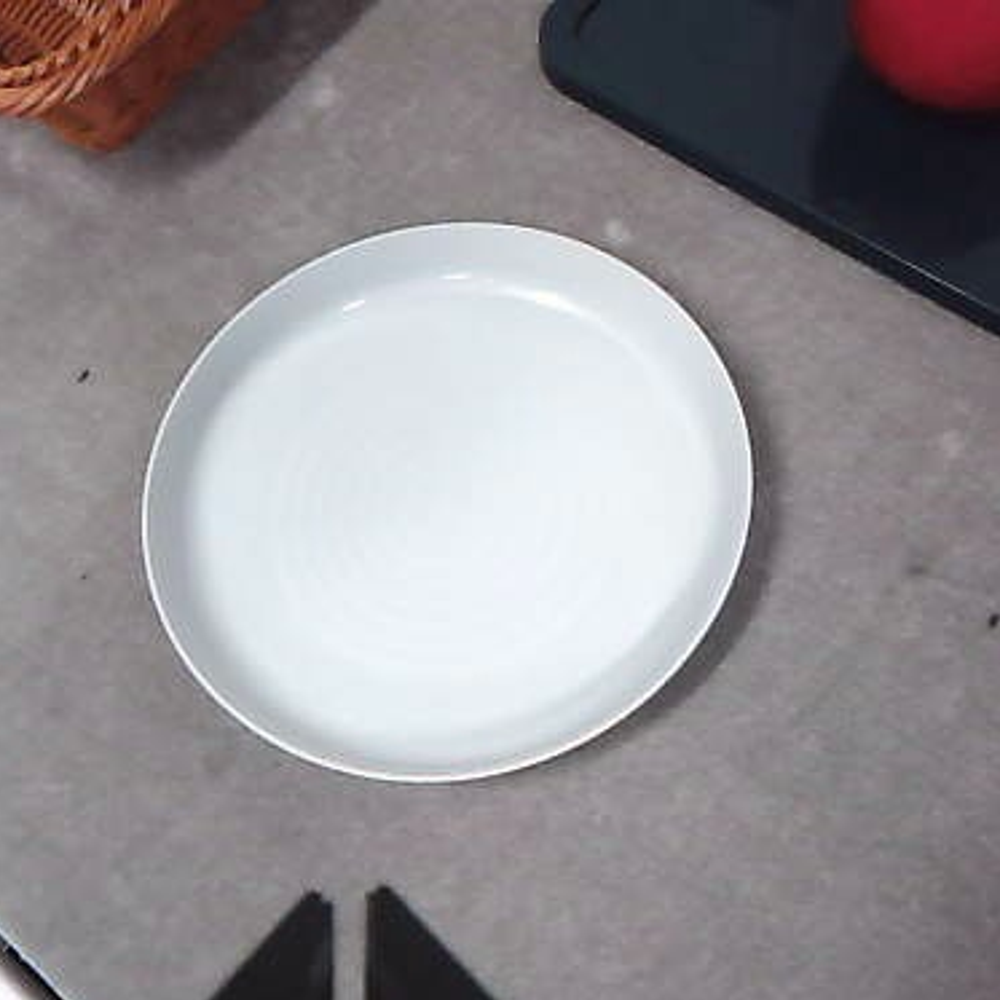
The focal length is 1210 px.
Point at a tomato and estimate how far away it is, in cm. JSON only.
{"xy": [971, 44], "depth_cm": 34.2}
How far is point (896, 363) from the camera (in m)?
0.368
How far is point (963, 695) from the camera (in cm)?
33.4
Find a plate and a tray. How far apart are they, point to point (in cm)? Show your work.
Plate: at (449, 500), depth: about 38.1 cm
Tray: at (912, 189), depth: about 38.0 cm
Difference across the image: about 17.4 cm
Depth difference = 38.1 - 38.0 = 0.1 cm
Distance = sqrt(difference across the image^2 + depth difference^2) = sqrt(17.4^2 + 0.1^2) = 17.4 cm
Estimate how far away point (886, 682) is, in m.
0.339
